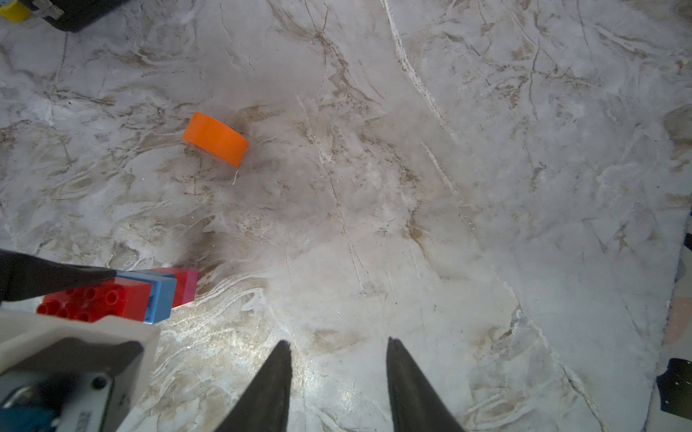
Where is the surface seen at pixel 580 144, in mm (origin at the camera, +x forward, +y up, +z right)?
(280, 74, 276)

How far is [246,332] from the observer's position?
0.263 meters

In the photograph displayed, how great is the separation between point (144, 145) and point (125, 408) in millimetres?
285

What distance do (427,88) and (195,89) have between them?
28.4cm

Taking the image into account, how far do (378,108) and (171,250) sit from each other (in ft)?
0.936

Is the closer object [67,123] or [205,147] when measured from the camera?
[205,147]

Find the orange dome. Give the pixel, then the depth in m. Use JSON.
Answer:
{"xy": [217, 140], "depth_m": 0.257}

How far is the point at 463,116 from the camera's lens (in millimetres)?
288

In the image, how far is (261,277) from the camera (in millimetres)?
270

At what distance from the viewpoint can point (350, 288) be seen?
0.267 m

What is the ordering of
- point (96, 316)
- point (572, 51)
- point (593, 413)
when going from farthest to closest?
1. point (572, 51)
2. point (593, 413)
3. point (96, 316)

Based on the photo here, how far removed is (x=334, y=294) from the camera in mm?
266

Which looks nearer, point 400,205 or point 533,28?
point 400,205

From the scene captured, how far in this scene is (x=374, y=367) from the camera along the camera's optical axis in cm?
25.6

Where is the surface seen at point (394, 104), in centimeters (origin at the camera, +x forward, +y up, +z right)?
(29.2, 12.2, 6.5)

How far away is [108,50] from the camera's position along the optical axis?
31.0cm

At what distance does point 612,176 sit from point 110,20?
0.638 metres

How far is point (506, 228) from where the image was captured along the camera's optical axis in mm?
270
